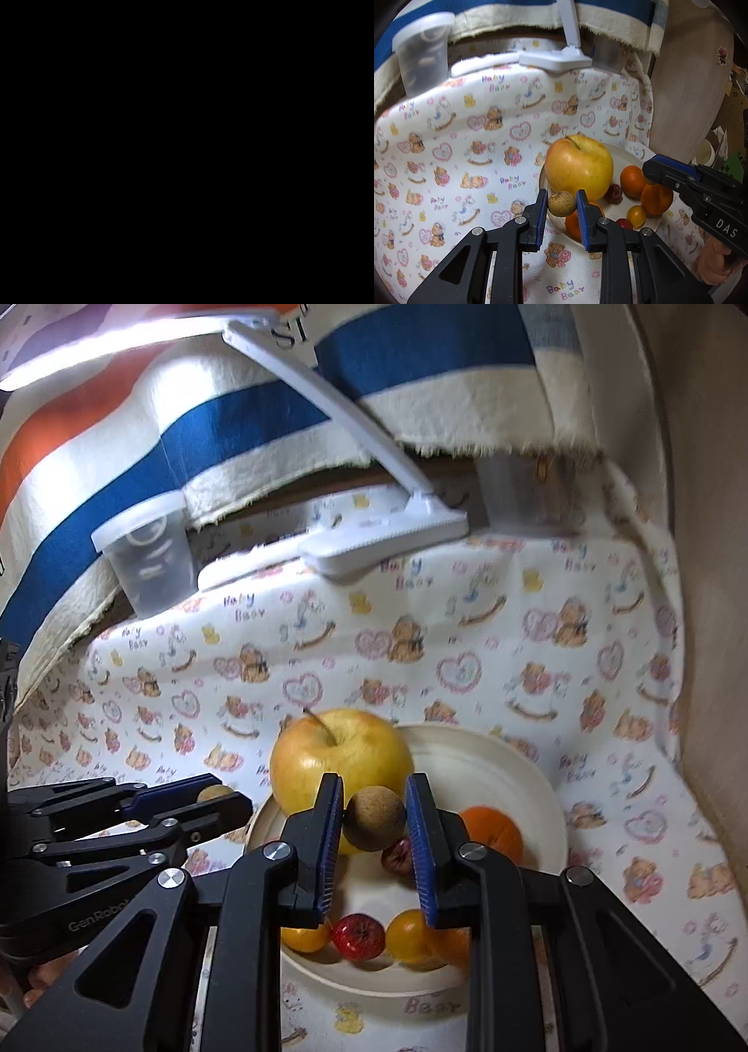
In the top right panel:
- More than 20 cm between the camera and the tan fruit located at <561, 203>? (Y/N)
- N
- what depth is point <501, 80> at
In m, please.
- 0.158 m from the camera.
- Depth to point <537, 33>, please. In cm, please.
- Depth: 22.1 cm.
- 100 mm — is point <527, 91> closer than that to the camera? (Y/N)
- N
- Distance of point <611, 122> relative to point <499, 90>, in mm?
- approx 227 mm
